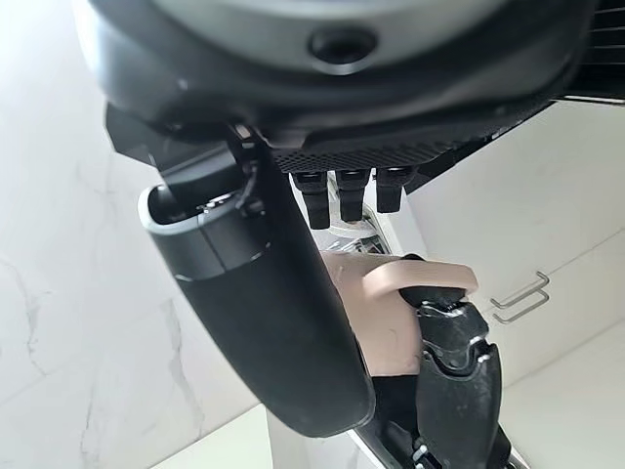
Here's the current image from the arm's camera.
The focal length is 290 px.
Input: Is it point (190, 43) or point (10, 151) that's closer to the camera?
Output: Point (190, 43).
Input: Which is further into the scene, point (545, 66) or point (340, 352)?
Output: Point (340, 352).
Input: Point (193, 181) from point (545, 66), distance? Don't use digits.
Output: Six centimetres.
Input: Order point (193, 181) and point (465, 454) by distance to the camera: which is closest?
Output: Point (193, 181).
